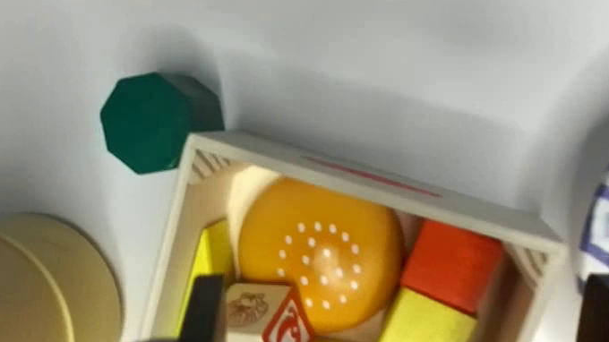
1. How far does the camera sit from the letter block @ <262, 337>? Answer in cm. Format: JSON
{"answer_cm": 22.5}
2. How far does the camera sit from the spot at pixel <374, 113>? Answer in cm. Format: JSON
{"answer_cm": 27.4}
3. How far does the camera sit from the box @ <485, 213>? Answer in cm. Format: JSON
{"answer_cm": 23.2}
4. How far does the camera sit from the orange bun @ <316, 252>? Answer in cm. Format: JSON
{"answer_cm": 25.3}
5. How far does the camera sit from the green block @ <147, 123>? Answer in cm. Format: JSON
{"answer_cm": 24.5}
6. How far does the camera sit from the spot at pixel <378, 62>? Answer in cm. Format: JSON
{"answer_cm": 27.2}
